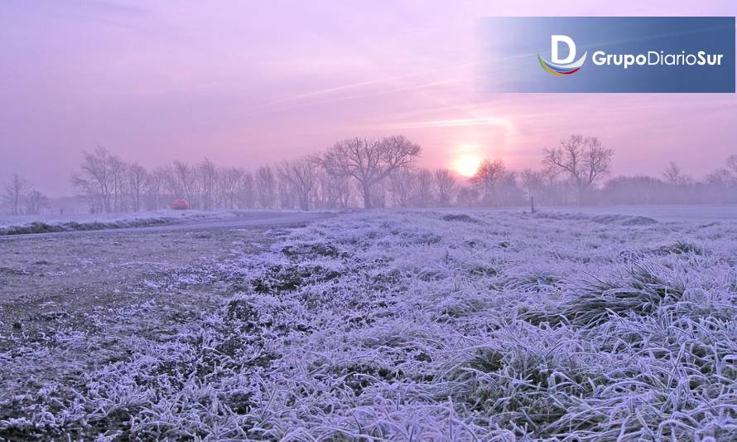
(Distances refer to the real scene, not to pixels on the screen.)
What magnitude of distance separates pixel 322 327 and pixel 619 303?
2.64m

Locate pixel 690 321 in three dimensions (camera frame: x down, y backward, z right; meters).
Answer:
(0.67, -2.80, 2.16)

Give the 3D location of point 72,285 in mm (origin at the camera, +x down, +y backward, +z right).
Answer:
(770, -4969, -3527)

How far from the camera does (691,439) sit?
1774 mm

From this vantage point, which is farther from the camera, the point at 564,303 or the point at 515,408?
the point at 564,303

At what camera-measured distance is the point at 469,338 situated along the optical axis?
3.03 meters

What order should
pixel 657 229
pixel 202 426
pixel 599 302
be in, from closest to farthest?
pixel 202 426 < pixel 599 302 < pixel 657 229

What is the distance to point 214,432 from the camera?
7.13ft

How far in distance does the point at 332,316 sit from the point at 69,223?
17.3 meters

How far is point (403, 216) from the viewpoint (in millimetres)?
20781

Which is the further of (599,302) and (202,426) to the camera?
(599,302)

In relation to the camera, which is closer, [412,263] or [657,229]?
[412,263]

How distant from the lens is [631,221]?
18469mm

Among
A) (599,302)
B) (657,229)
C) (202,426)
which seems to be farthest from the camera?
(657,229)

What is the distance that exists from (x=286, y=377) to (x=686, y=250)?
7.00 meters

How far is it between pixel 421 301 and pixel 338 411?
2.53 m

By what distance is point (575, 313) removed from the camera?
3566 millimetres

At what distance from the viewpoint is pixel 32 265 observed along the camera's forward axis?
617 cm

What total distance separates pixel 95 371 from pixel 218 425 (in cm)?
119

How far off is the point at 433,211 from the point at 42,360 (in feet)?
94.2

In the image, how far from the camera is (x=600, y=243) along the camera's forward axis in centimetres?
956

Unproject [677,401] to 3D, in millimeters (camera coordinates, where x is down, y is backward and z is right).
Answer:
(877, -2025, 1502)

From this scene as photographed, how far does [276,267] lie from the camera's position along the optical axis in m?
7.06
